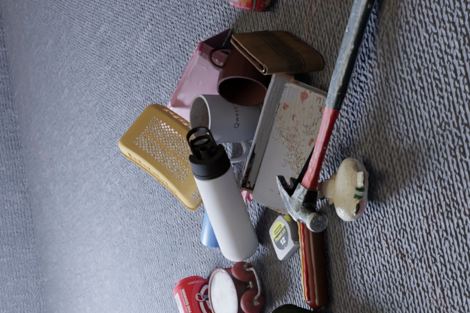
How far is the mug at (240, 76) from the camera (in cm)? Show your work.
Endpoints: (221, 68), (266, 91)
True size ~ 8.4 cm
Size in pixels = sqrt((266 - 221)**2 + (91 - 68)**2) = 51 px
Focal length ~ 630 px
Distance from the camera = focal length * true size / size in pixels = 630 * 8.4 / 51 = 103.8 cm
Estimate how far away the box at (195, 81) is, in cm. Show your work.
Endpoints: (227, 28), (182, 118)
True size ~ 19.1 cm
Size in pixels = sqrt((227 - 182)**2 + (118 - 28)**2) = 101 px
Distance from the camera = focal length * true size / size in pixels = 630 * 19.1 / 101 = 119.1 cm
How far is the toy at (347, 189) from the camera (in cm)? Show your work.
Endpoints: (320, 198), (359, 160)
True size ~ 7.5 cm
Size in pixels = sqrt((359 - 320)**2 + (198 - 160)**2) = 54 px
Distance from the camera = focal length * true size / size in pixels = 630 * 7.5 / 54 = 87.5 cm
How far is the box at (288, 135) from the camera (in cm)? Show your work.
Endpoints: (303, 82), (264, 206)
True size ~ 20.7 cm
Size in pixels = sqrt((303 - 264)**2 + (206 - 82)**2) = 130 px
Distance from the camera = focal length * true size / size in pixels = 630 * 20.7 / 130 = 100.3 cm
